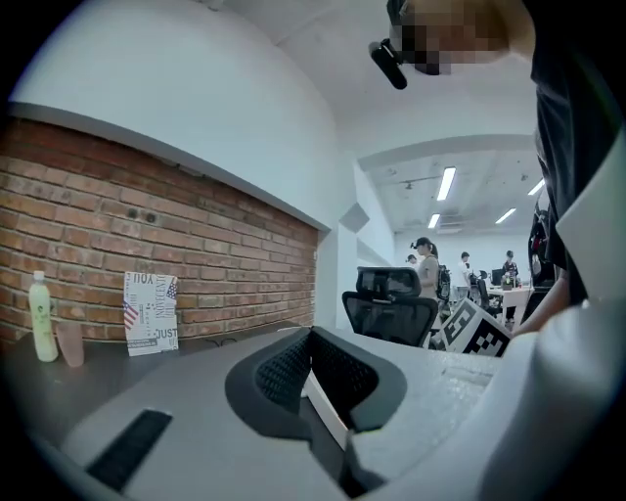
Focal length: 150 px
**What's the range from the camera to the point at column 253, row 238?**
That's 755 millimetres.

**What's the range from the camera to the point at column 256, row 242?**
That's 769 millimetres.

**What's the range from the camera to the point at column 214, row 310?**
That's 557 millimetres.

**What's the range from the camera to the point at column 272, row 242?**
That's 858 millimetres.

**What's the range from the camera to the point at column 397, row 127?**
That's 1117 millimetres.

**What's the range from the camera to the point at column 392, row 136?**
That's 1140 millimetres.

